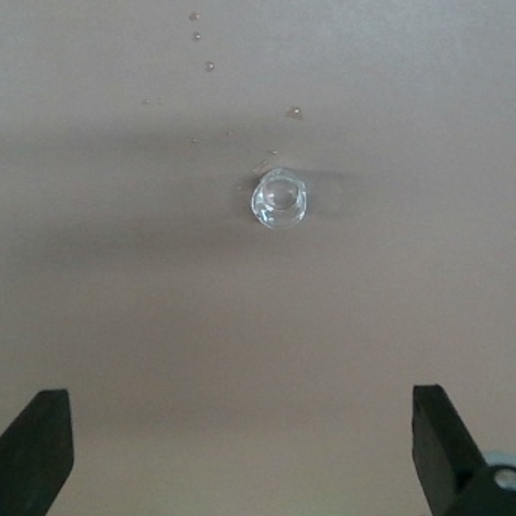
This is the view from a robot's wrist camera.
Before I do anything, I need to know how wide the cup is. (Unit: millimetres)
To grasp the cup, the gripper must open about 57 mm.
Estimate depth: the cup. (Unit: millimetres)
The camera depth at the cup is 596 mm.
